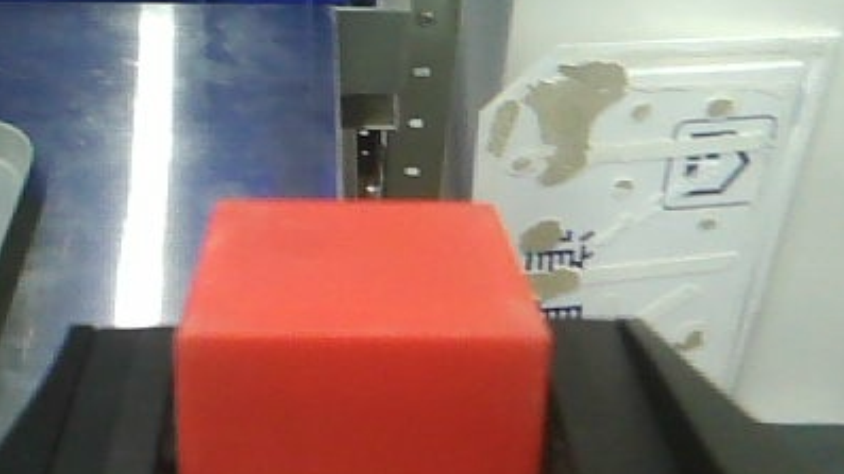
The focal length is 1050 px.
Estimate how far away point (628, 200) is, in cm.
97.3
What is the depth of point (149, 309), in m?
0.41
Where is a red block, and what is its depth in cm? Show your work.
Position in the image: (364, 341)
Edge pixels: (179, 421), (543, 421)
Size in the image = 543 − 179 = 364 px
Physical size ≈ 3.1 cm
Depth = focal length × physical size ÷ size in the image = 1050 × 3.1 ÷ 364 = 8.9 cm
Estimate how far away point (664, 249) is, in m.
1.01
